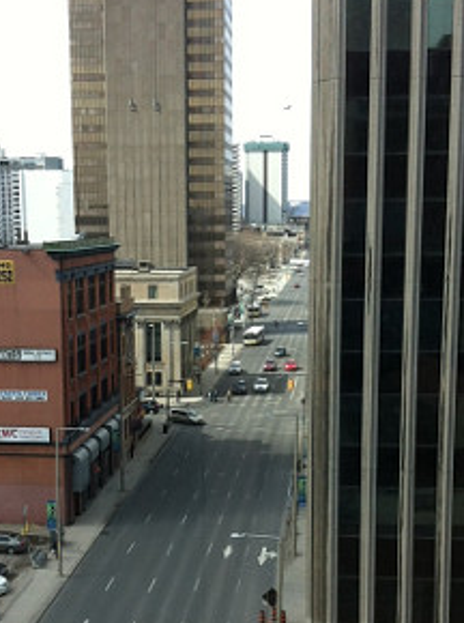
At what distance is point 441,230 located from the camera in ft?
120

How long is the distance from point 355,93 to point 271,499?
46.5 metres

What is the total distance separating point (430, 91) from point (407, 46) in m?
1.58

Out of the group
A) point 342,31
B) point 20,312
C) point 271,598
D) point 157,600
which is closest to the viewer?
point 342,31

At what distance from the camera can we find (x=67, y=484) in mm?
71328

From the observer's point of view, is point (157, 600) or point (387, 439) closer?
point (387, 439)

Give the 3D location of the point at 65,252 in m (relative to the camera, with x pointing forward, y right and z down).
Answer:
(70.35, -10.47, -3.66)

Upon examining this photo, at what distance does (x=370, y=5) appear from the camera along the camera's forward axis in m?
36.1

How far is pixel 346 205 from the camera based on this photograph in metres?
36.7

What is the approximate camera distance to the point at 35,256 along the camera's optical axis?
69403 mm

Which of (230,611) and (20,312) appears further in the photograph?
(20,312)

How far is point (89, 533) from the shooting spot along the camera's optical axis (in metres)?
69.3

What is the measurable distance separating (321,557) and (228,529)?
32951mm

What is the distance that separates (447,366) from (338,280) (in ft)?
15.1

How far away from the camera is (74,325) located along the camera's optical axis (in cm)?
7350

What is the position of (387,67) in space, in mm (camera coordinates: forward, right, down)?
(36312, 4925, -7660)

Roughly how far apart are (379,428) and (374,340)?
2970 millimetres

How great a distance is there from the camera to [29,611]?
181 ft

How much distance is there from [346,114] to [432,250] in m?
5.16

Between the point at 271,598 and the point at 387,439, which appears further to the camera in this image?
the point at 271,598

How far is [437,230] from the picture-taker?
36.6 metres

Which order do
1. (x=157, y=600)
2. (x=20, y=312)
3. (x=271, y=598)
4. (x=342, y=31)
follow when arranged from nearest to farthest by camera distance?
(x=342, y=31), (x=271, y=598), (x=157, y=600), (x=20, y=312)

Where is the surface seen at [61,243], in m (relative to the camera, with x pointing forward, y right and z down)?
(72.11, -11.00, -4.30)
